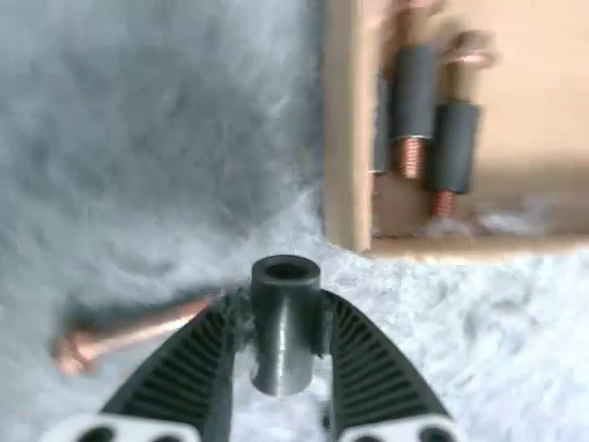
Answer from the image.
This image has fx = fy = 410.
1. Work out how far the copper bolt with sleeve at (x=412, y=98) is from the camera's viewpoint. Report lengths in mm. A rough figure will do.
About 157 millimeters
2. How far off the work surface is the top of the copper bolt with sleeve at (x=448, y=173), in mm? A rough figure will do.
About 17 millimeters
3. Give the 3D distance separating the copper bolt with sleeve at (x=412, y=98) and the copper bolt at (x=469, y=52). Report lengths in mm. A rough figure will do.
About 33 millimeters
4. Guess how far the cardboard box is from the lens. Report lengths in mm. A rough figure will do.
About 182 millimeters
